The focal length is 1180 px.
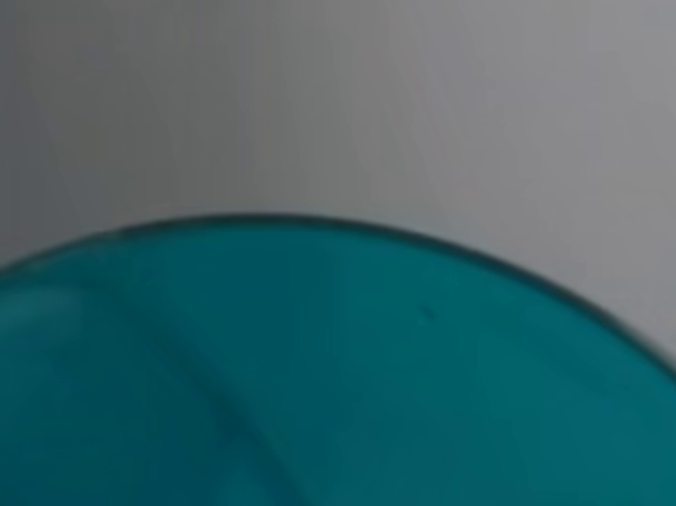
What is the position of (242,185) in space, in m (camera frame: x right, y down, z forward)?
(-0.032, -0.023, 0.397)

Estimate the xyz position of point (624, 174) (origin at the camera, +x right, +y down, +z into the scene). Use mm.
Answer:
(84, -23, 361)

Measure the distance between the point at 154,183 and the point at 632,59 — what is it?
159 mm

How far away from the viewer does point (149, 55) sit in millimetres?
410

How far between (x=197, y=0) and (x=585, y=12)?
12.8cm

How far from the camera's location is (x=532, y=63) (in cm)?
37.2

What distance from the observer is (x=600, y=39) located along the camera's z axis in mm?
368

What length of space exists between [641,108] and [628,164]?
17 mm

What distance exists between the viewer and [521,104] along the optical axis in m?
0.37

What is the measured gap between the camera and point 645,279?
35.7 cm

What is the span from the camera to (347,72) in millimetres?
389

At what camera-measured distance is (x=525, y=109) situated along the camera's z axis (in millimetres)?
372

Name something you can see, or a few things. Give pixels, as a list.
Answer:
- mostly hidden teal cup (267,499)

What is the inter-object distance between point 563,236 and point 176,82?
14.0 cm

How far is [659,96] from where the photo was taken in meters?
0.36
